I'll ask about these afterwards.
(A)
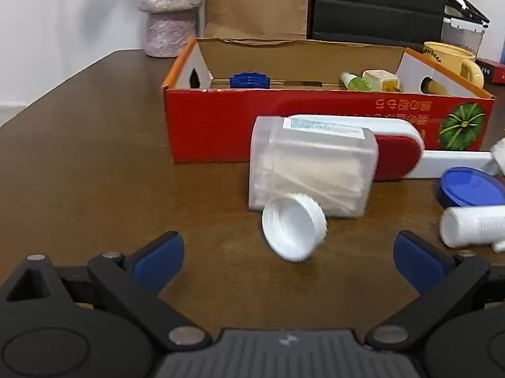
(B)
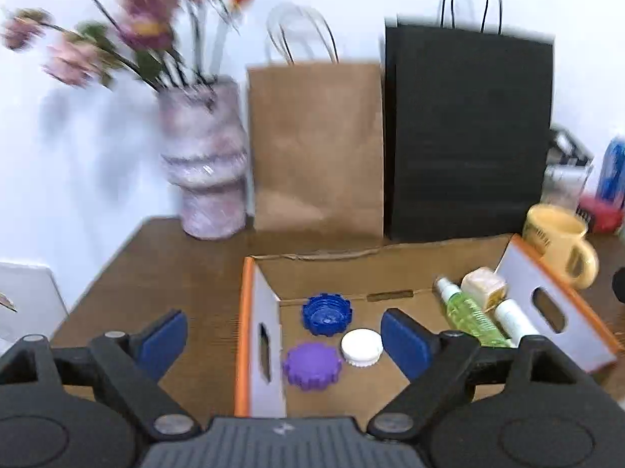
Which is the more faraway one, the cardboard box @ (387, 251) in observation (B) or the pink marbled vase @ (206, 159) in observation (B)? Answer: The pink marbled vase.
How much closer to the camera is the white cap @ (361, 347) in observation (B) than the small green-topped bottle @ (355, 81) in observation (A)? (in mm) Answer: 117 millimetres.
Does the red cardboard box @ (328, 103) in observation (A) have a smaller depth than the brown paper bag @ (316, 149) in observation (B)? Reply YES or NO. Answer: YES.
